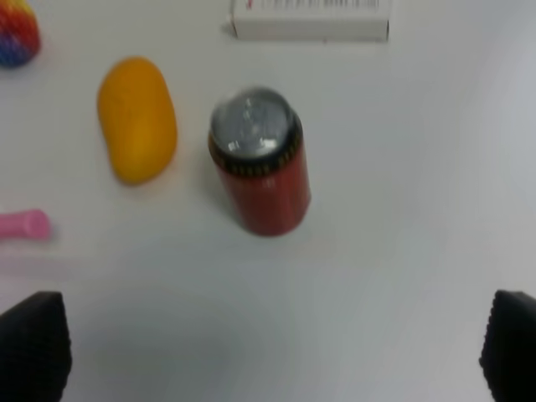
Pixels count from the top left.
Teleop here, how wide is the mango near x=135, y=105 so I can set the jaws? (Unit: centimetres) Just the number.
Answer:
6.3
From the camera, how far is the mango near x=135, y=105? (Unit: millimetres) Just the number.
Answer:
421
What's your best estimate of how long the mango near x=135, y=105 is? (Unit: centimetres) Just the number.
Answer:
10.5
